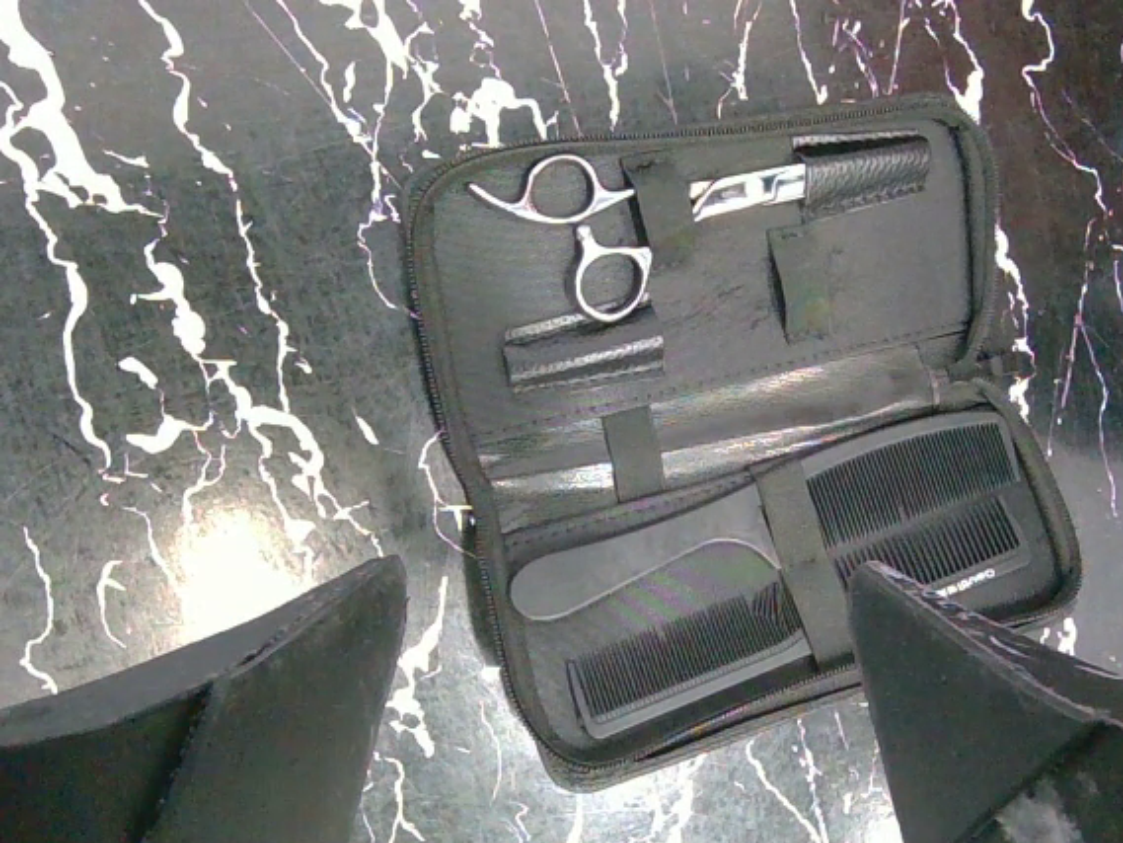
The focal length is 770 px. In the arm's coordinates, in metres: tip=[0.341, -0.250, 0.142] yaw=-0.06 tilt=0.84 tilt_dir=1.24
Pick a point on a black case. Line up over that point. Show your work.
Black case: at (752, 389)
Spot straight below the gripper: (525, 515)
Error right in the picture ≈ 0.084 m
Error up in the picture ≈ 0.045 m
Picture right, in the arm's axes = (cos(yaw), sin(yaw)) = (cos(-0.06), sin(-0.06)) = (0.998, -0.060)
Picture up, in the arm's axes = (-sin(yaw), cos(yaw)) = (0.060, 0.998)
Move = error right * picture right + error up * picture up = 0.084 * (0.998, -0.060) + 0.045 * (0.060, 0.998) = (0.087, 0.040) m
New position = tip + move = (0.341, -0.250) + (0.087, 0.040) = (0.428, -0.210) m
Distance to move = sqrt(0.087^2 + 0.040^2) = 0.096 m
Lined up before moving (within 0.02 m)? 0.096 >= 0.02, so no
